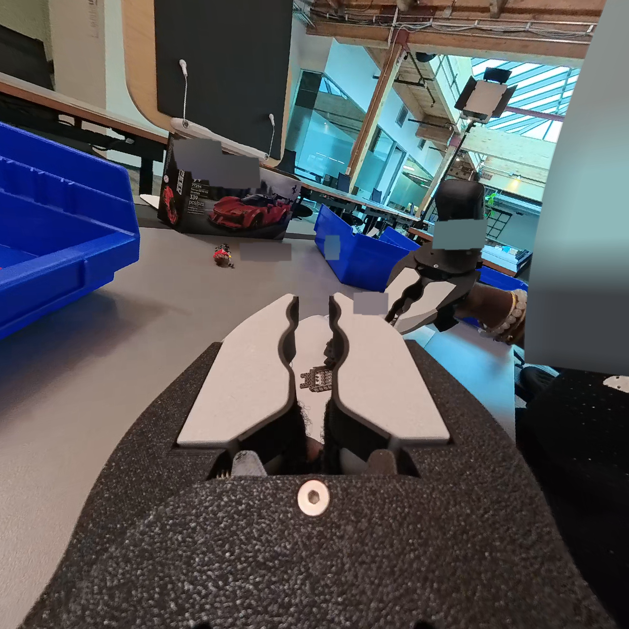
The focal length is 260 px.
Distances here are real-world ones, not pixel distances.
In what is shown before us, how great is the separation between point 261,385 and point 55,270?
178mm

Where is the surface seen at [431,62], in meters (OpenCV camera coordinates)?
(2.031, -4.373, 4.577)

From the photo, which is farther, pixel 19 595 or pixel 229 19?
pixel 229 19

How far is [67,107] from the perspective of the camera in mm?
1144

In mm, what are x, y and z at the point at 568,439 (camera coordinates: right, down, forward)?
(219, 108, 227)

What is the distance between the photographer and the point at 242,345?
0.09 meters

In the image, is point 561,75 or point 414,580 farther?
point 561,75

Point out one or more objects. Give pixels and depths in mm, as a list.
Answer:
- toy-car box (232, 211): 503 mm

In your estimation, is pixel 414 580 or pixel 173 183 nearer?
pixel 414 580

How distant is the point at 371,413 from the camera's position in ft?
0.23

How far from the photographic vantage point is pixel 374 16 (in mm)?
3983

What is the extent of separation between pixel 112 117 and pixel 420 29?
4596mm

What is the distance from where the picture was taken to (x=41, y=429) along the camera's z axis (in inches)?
5.46

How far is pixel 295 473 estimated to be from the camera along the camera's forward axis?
6.48 inches

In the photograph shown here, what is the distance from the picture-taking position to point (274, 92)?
58.6 centimetres

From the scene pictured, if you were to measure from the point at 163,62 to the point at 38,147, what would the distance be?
13.38 inches

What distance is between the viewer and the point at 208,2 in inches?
17.36

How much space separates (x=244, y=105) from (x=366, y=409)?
67.2 centimetres
